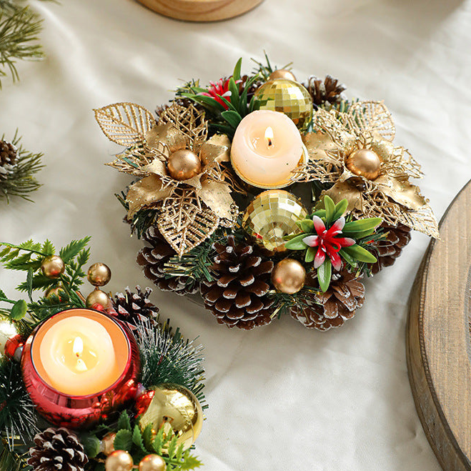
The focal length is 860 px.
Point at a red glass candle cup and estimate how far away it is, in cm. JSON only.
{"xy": [83, 404], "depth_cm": 41.7}
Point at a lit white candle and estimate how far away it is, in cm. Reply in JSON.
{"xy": [78, 355], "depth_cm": 41.9}
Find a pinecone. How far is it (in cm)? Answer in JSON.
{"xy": [239, 286], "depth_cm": 45.9}
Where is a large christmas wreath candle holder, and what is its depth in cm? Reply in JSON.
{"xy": [266, 194], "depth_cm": 46.2}
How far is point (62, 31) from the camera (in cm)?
59.1
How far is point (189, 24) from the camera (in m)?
0.607
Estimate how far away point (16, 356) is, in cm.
44.5
